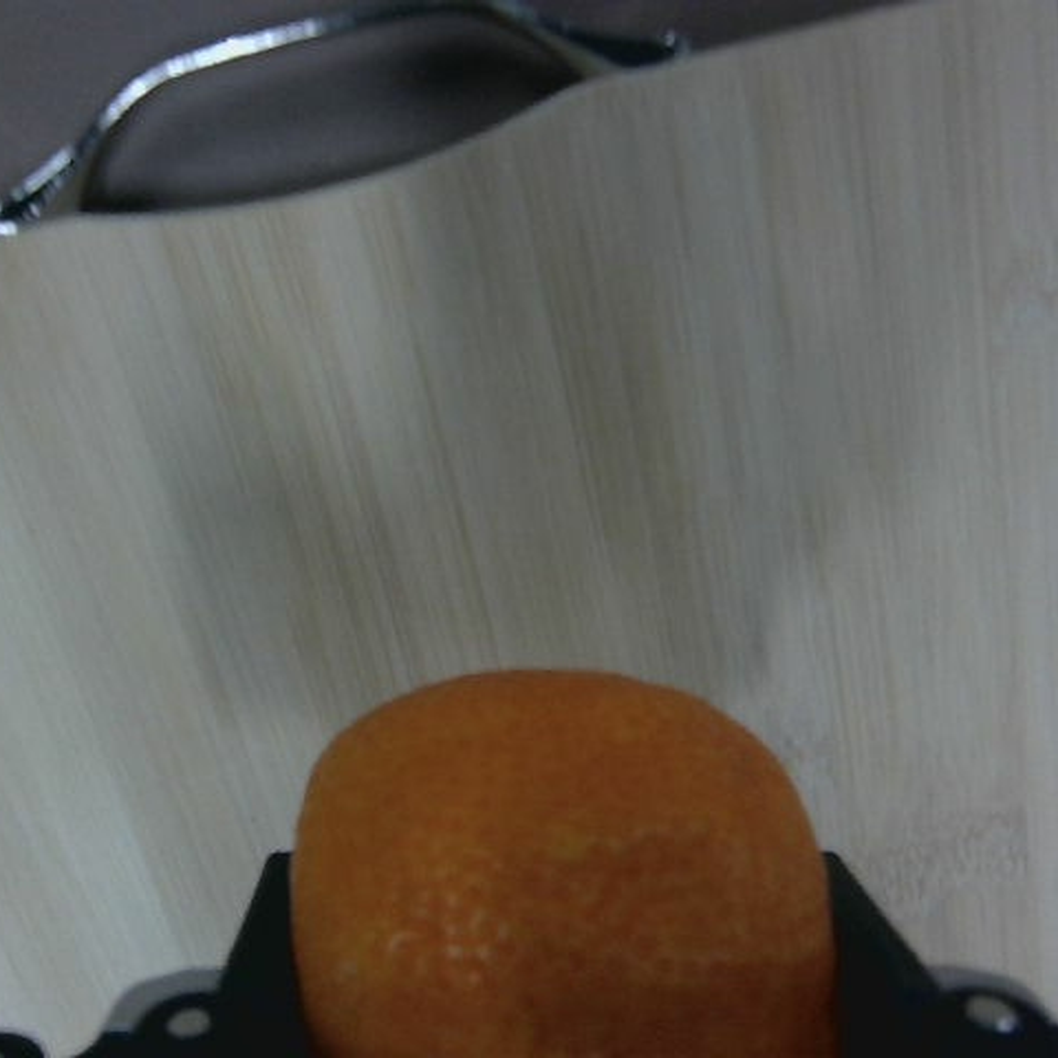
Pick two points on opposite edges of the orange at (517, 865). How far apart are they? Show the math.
Real size ≈ 6.7 cm
Edge pixels: (294, 865), (823, 865)
Size in the image = 823 - 294 = 529 px
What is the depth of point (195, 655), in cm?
19.4
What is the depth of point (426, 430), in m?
0.185
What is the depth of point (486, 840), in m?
0.118
